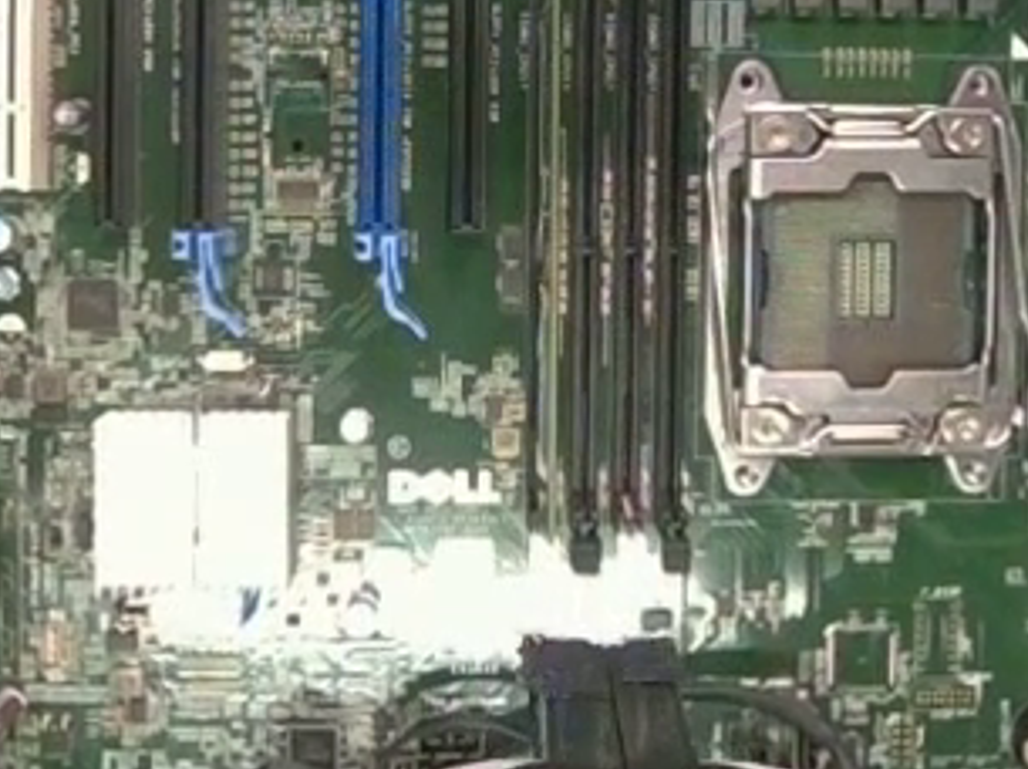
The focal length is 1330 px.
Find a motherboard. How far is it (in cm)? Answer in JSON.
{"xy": [578, 150], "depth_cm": 31.8}
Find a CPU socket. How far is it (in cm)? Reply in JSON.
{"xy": [867, 291], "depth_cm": 32.0}
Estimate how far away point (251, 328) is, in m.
0.315
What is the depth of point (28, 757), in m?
0.315
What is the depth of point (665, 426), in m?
0.319
